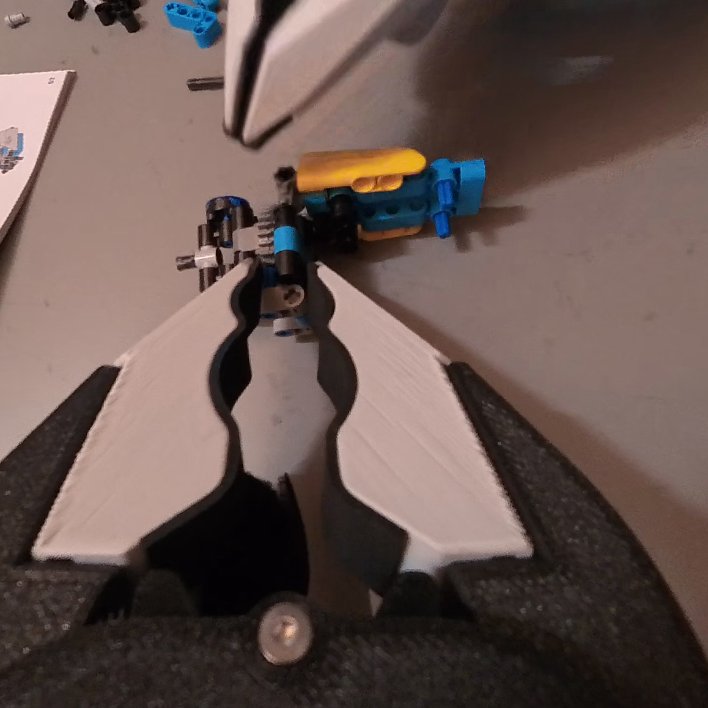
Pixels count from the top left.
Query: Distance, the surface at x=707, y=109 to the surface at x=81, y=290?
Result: About 245mm.
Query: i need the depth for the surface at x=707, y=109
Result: About 189mm.
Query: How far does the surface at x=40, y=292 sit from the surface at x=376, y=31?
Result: About 162mm.
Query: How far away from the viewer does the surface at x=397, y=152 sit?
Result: About 143mm.
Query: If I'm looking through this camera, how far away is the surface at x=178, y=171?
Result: About 199mm.
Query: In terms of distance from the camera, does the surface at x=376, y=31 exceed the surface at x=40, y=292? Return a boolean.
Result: False
